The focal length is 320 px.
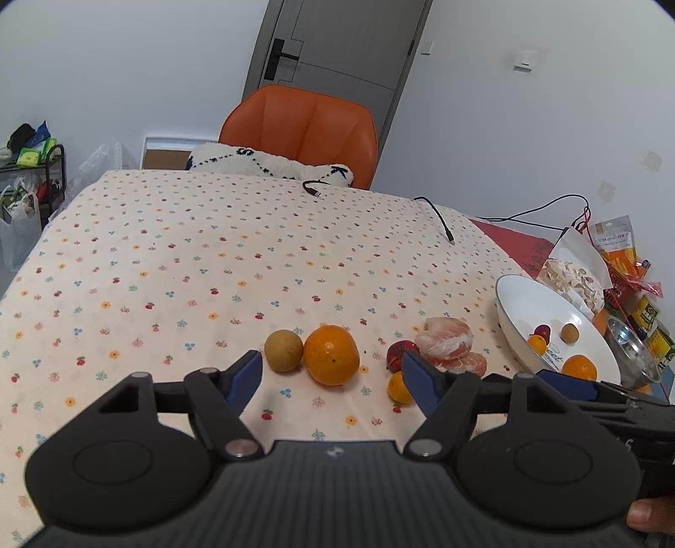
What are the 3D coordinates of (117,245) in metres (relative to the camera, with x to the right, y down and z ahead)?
(-0.215, -0.036, 0.256)

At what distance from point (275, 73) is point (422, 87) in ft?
2.615

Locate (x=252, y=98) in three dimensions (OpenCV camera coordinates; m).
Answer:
(-0.255, -0.567, 0.829)

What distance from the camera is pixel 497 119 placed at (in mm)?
1040

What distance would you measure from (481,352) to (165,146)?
1662mm

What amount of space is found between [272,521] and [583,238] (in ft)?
1.910

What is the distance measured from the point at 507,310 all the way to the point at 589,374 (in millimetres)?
131

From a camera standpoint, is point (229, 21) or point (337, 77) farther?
point (337, 77)

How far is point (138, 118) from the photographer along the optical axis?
1.233 meters

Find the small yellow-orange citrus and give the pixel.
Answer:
(399, 387)

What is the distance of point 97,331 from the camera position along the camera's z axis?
0.175 meters

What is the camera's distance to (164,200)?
0.355 meters

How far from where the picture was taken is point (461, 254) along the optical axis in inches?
18.45

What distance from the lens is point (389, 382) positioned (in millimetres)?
209

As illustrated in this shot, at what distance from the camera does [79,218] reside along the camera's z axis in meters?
0.268

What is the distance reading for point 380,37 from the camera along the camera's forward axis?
4.486 feet

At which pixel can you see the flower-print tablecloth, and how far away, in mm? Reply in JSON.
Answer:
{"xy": [210, 252], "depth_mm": 292}

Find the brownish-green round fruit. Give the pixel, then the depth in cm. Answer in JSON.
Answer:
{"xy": [283, 350], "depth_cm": 19.6}

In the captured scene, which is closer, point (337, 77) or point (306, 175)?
point (306, 175)

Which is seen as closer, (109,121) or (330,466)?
(330,466)

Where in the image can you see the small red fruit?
(396, 352)
